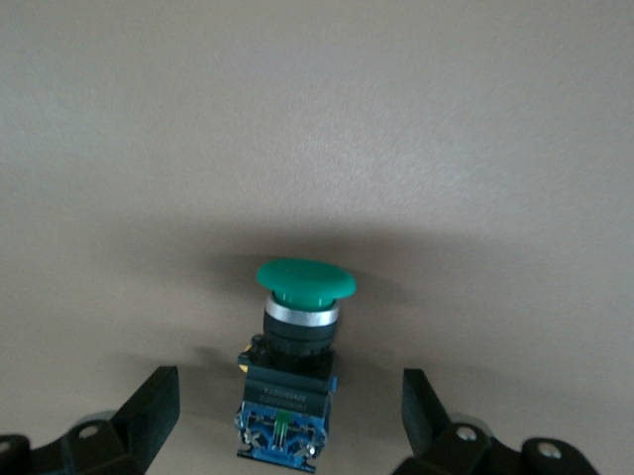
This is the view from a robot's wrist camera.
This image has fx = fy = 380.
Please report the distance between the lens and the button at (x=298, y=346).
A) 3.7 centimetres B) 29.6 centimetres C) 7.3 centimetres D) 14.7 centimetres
D)

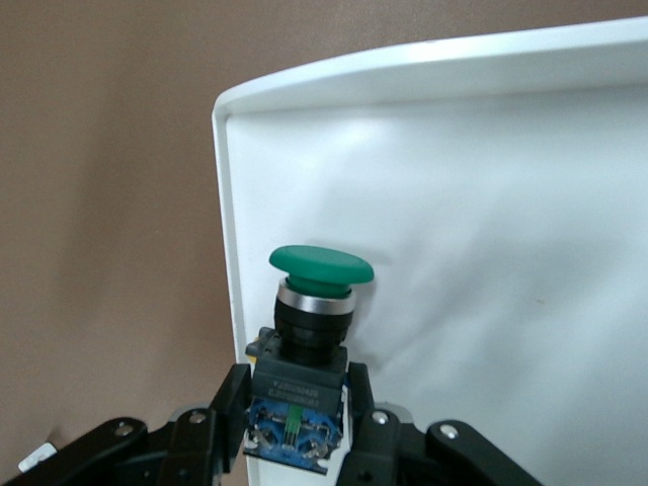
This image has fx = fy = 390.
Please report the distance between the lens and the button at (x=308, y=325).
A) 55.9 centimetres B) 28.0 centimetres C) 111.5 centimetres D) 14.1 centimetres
D)

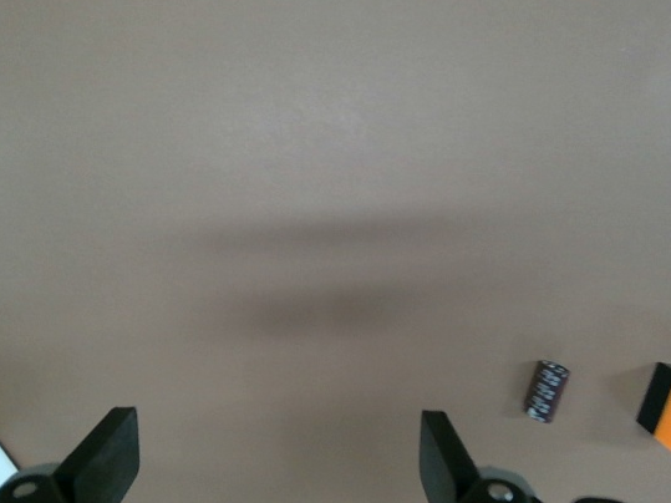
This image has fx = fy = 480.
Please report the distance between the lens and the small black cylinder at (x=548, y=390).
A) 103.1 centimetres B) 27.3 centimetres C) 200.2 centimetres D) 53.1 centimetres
D)

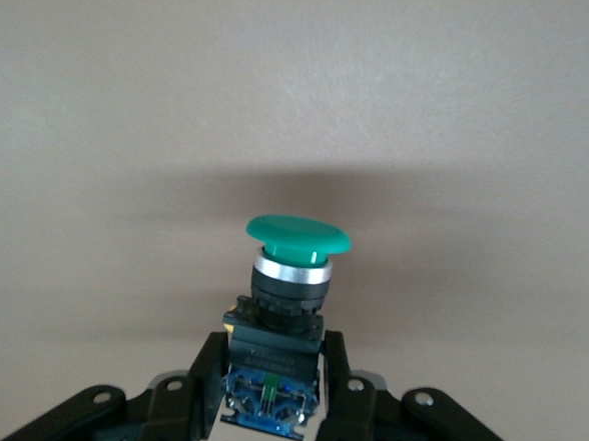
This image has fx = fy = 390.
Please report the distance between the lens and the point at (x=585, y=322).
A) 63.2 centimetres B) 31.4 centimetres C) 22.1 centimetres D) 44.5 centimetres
C)

